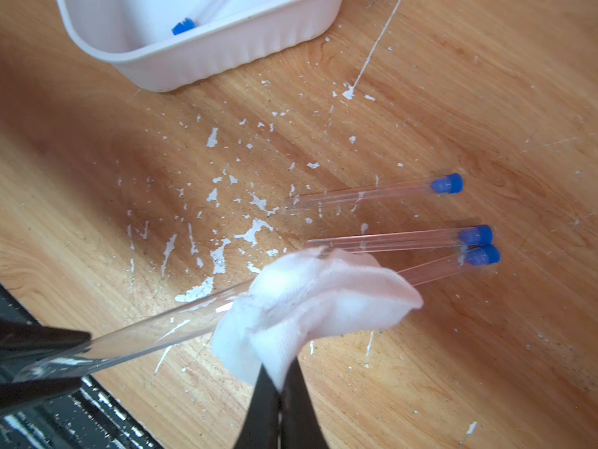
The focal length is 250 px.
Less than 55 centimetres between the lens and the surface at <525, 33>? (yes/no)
Yes
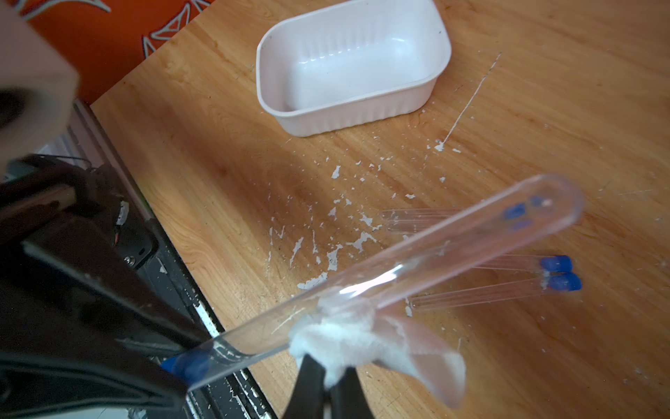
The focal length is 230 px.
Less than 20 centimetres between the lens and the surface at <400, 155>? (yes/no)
No
